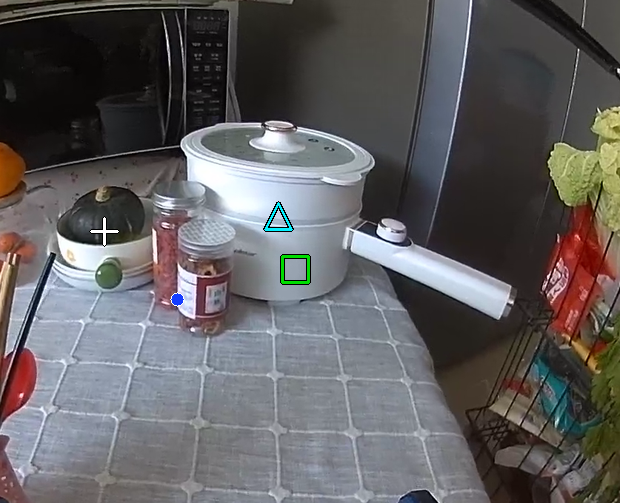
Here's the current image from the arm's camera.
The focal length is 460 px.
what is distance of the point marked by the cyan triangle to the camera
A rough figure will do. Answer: 488 mm
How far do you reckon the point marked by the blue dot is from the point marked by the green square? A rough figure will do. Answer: 140 mm
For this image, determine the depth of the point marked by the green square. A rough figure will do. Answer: 526 mm
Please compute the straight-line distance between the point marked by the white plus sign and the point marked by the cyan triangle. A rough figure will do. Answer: 211 mm
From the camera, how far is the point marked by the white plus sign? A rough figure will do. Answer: 510 mm
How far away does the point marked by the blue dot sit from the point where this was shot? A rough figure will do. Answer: 504 mm
